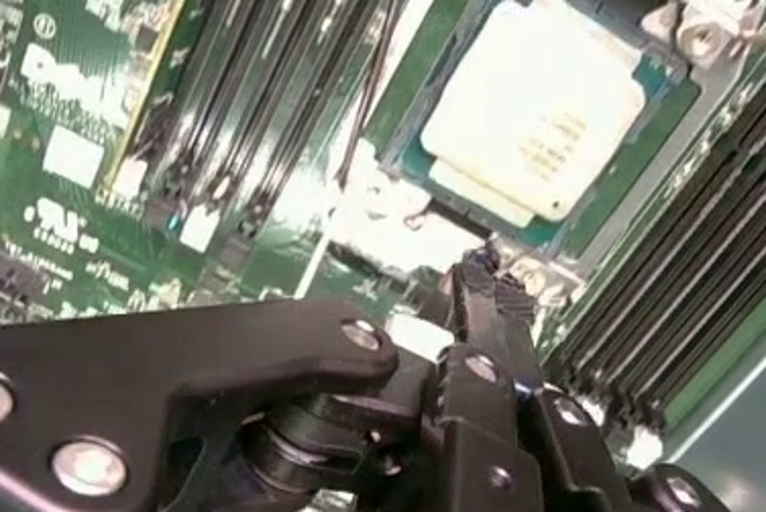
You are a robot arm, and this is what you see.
What's the grasp width for the cpu (inches)? Answer in JSON.
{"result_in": 1.7}

I want to know how far the cpu is from the camera. Answer in inches. Answer in JSON.
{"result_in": 7.3}

